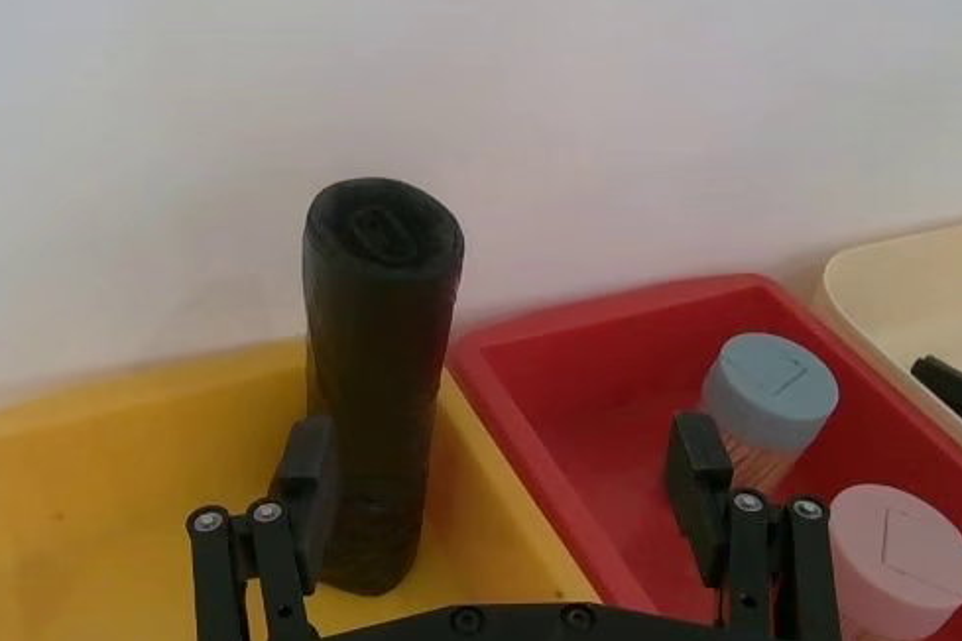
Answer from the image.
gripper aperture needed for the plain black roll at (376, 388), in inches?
It measures about 1.6 in.
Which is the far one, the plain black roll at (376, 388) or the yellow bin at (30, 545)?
Probably the yellow bin.
